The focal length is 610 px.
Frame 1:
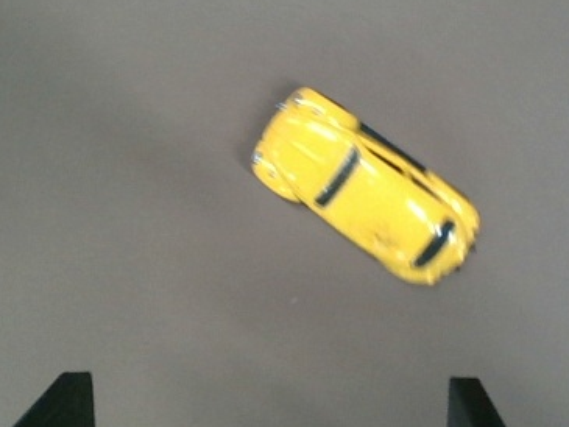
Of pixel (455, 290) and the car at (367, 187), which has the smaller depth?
the car at (367, 187)
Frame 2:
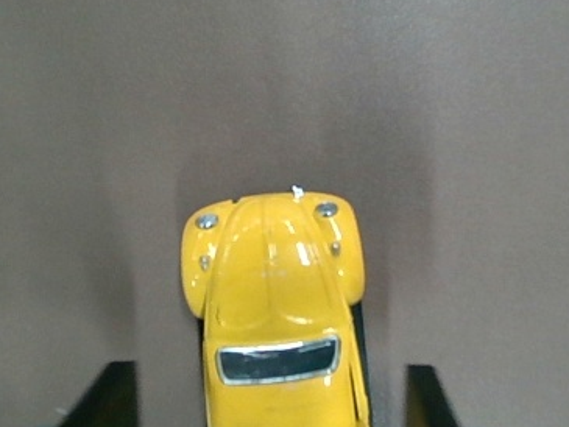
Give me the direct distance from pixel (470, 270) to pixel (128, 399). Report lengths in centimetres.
9.8 cm
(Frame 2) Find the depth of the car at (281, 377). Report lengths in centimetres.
14.1 cm
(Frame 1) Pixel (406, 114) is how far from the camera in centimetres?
27.0 cm
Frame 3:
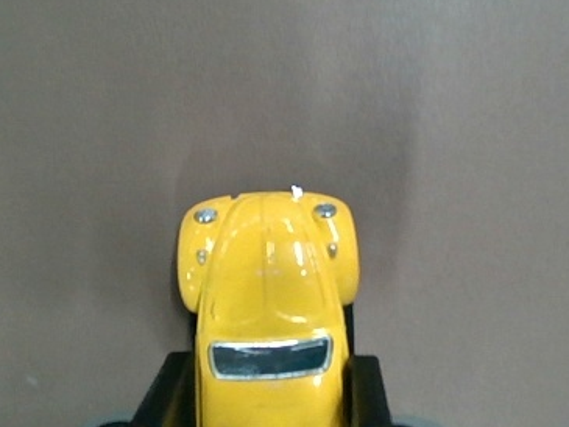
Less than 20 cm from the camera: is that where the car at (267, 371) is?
yes
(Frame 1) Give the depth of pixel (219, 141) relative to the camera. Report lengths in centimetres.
28.2 cm
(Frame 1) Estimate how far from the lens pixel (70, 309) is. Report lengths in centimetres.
30.9 cm
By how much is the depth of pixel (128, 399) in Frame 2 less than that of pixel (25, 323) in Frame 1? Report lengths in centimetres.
15.7 cm
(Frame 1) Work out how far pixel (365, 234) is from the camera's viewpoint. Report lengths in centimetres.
25.3 cm
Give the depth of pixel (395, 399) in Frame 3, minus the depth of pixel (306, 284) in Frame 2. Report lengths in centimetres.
3.2 cm
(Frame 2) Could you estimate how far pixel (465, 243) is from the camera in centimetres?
17.2 cm
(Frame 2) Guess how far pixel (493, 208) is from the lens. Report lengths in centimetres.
17.1 cm
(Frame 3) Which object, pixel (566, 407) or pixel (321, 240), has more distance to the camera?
pixel (566, 407)
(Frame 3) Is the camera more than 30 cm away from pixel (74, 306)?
no
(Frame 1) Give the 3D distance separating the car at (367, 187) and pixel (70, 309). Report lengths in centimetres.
16.3 cm
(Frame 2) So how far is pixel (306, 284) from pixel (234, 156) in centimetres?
4.4 cm
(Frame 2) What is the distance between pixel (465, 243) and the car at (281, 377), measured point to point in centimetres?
6.7 cm
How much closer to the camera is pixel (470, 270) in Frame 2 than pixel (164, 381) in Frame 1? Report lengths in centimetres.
13.9 cm
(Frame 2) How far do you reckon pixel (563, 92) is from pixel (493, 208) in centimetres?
3.9 cm
